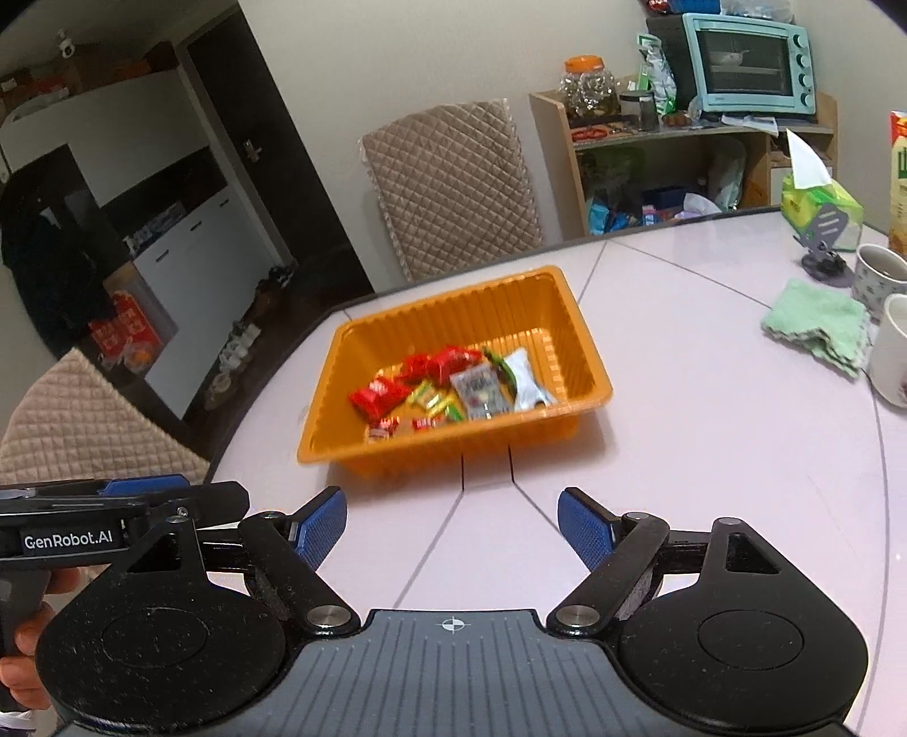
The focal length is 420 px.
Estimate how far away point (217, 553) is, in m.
0.08
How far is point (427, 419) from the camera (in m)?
0.42
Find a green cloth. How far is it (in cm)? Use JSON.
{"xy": [801, 310], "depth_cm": 34.4}
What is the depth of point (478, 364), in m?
0.46
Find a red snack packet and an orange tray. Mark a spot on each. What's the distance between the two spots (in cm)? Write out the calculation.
Red snack packet: pixel (382, 395), depth ≈ 45.1 cm
Orange tray: pixel (530, 310), depth ≈ 47.5 cm
Offset across the image ≈ 19.1 cm
Depth offset = 47.5 - 45.1 = 2.4 cm
Total distance = sqrt(offset across the image^2 + depth offset^2) = sqrt(19.1^2 + 2.4^2) = 19.3 cm
